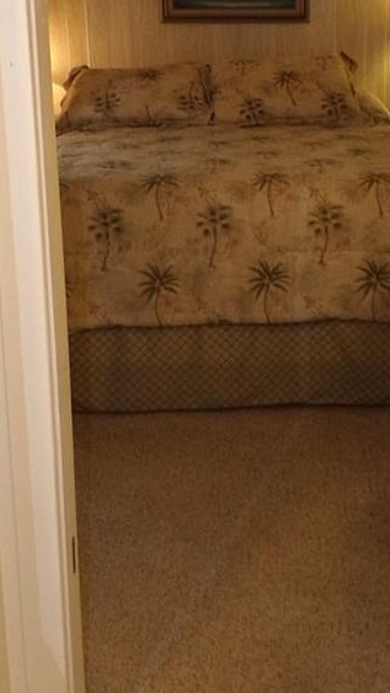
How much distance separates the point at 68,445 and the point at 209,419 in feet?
4.57

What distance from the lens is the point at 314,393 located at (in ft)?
9.47

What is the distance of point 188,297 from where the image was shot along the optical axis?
2.78 meters

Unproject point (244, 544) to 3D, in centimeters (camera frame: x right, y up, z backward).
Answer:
(12, -48, -229)

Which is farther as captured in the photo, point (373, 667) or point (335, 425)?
point (335, 425)

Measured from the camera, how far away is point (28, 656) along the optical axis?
1592 millimetres

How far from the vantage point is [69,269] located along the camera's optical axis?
2.80 m

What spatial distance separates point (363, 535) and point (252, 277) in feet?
2.82

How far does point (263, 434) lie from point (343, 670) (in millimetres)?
976

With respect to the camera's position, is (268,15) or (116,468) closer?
(116,468)

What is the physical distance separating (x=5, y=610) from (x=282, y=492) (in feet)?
3.53

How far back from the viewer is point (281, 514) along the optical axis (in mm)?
2398

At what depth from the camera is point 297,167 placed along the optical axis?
2926mm

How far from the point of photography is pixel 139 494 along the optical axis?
2.51 meters

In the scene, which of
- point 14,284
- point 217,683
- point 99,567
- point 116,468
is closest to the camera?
point 14,284

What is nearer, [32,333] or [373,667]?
[32,333]

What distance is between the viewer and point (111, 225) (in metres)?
2.77

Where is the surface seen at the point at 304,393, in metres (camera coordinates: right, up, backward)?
(0.35, -0.15, -2.89)

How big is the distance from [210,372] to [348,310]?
48 centimetres

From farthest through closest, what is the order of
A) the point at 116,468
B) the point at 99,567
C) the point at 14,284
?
the point at 116,468, the point at 99,567, the point at 14,284

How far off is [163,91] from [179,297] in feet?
5.61

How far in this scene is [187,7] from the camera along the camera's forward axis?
4.52m

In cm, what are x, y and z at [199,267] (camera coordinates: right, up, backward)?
(2, 25, -276)
